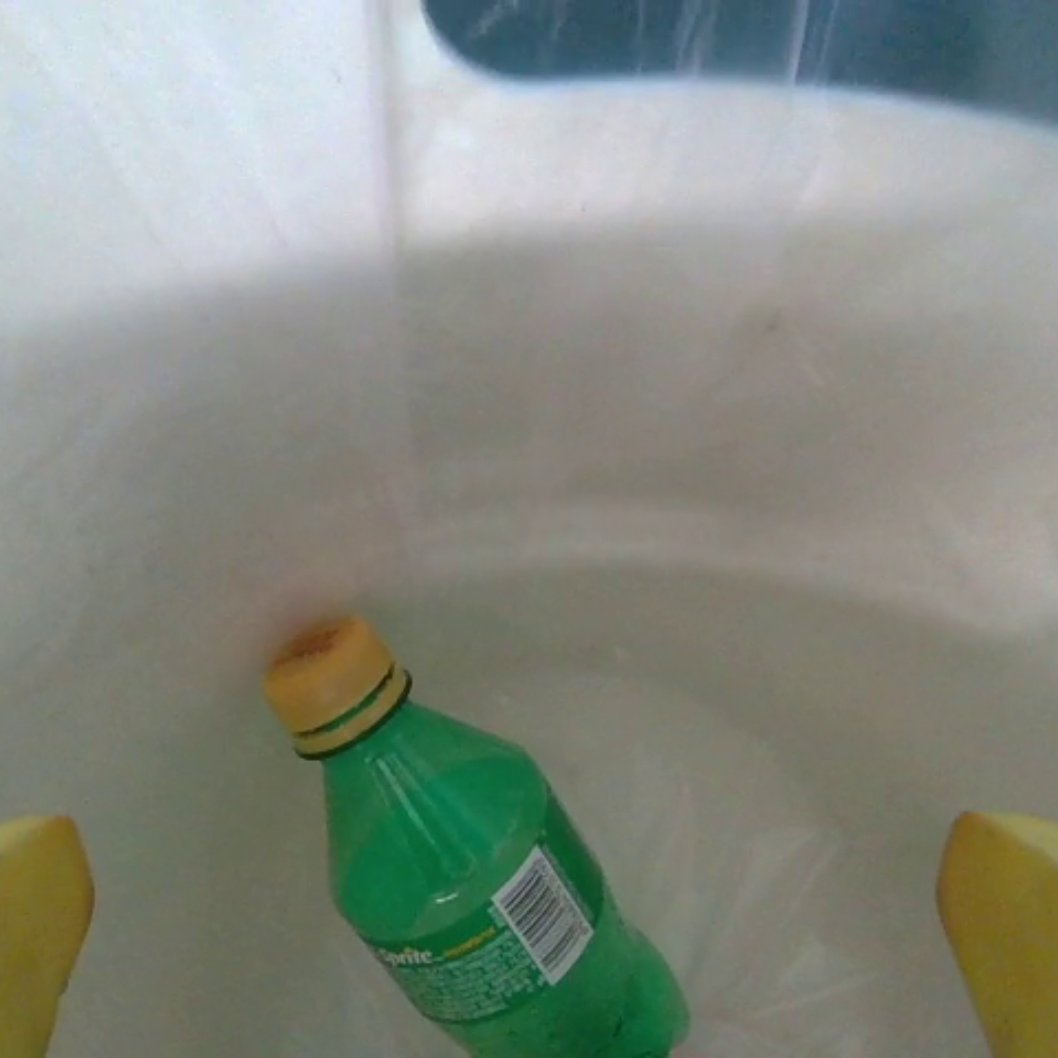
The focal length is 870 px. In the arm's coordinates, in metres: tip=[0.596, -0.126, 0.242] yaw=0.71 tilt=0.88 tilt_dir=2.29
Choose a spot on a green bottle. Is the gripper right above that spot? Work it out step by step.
Green bottle: at (474, 882)
Where the gripper would land: (514, 890)
Gap right in the image ≈ -0.009 m
Gap up in the image ≈ 0.001 m
Image right, in the arm's axes = (cos(yaw), sin(yaw)) = (cos(0.71), sin(0.71)) = (0.758, 0.652)
Image up, in the arm's axes = (-sin(yaw), cos(yaw)) = (-0.652, 0.758)
Move = gap right × image right + gap up × image up = -0.009 × (0.758, 0.652) + 0.001 × (-0.652, 0.758) = (-0.007, -0.005) m
New position = tip + move = (0.596, -0.126) + (-0.007, -0.005) = (0.589, -0.131) m
Distance to move = √((-0.007)² + (-0.005)²) = 0.009 m
Lined up (within 0.02 m)? 0.009 < 0.02, so yes
